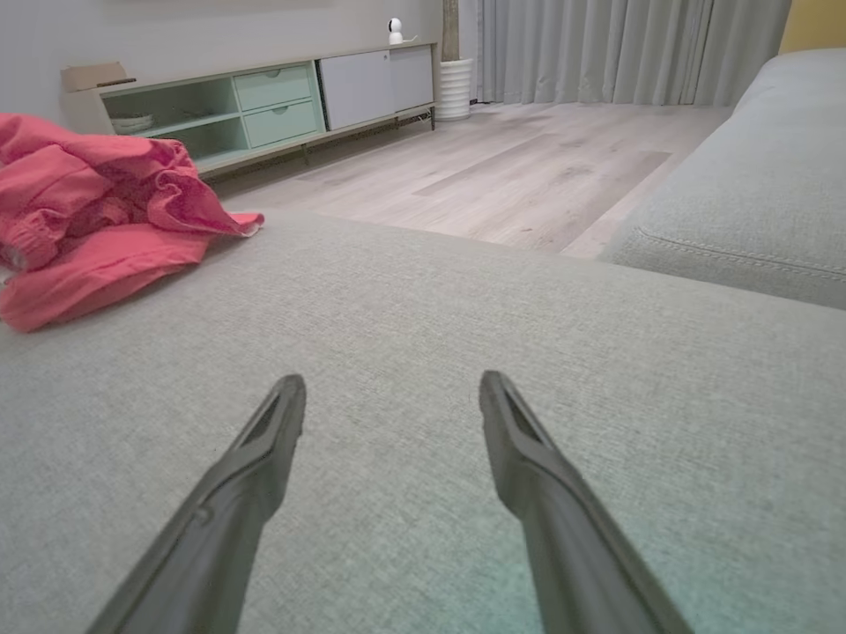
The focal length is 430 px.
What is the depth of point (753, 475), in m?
0.129
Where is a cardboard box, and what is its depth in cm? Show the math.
Pixel: (81, 77)
Edges: (61, 81), (124, 69)
Size in pixels = √((124 − 61)² + (81 − 69)²) = 64 px
Real size ≈ 22.8 cm
Depth = focal length × real size / size in pixels = 430 × 22.8 / 64 = 153.2 cm
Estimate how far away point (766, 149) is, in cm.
50.4
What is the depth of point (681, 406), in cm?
15.6
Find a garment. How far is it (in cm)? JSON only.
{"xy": [89, 214], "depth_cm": 31.0}
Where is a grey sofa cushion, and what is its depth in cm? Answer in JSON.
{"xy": [797, 214], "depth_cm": 36.2}
